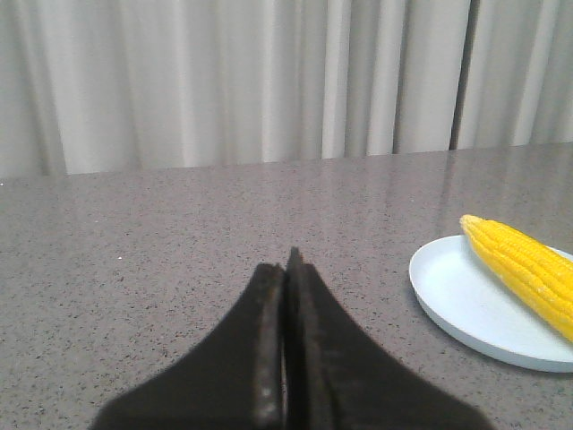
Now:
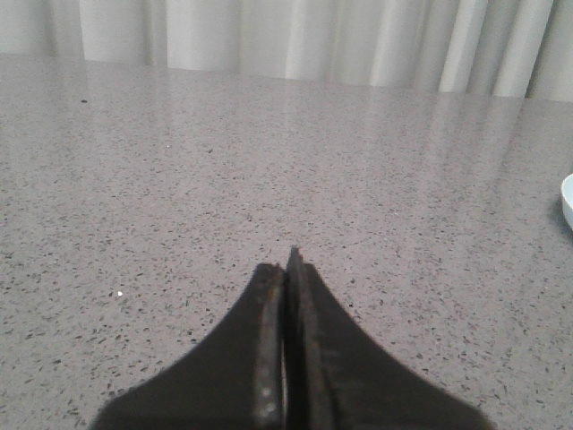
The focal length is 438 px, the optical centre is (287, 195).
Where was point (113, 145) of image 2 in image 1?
[28, 293]
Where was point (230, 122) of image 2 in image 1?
[137, 237]
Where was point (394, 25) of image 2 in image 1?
[273, 110]
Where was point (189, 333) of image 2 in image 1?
out of view
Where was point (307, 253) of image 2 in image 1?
hidden
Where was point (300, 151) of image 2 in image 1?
[204, 261]
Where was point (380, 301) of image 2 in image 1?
hidden
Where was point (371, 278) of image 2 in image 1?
hidden
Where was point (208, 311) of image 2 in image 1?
out of view
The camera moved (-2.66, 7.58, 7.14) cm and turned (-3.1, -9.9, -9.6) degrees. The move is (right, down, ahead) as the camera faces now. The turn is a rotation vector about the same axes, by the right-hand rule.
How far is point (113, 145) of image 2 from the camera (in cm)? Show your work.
In image 1: (28, 293)
Lens distortion: small
Corrected for the turn = (28, 293) rotated by (3.1, 9.9, 9.6) degrees = (113, 227)
Shift in y = 227 − 145 = 82 px
Pixels from centre = 227 − 195 = 32 px
Depth = (focal length × move down − pixels from centre × move ahead) ÷ shift = (438 × 7.58 − 32 × 7.14) ÷ 82 = (3320.04 − 228.48) ÷ 82 = 3091.56 ÷ 82 = 37.7 cm
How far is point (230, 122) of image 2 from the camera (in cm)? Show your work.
In image 1: (137, 237)
Lens distortion: small
Corrected for the turn = (137, 237) rotated by (3.1, 9.9, 9.6) degrees = (215, 194)
Shift in y = 194 − 122 = 72 px
Pixels from centre = 194 − 195 = -1 px
Depth = (focal length × move down − pixels from centre × move ahead) ÷ shift = (438 × 7.58 − (-1) × 7.14) ÷ 72 = (3320.04 − (-7.14)) ÷ 72 = 3327.18 ÷ 72 = 46.2 cm
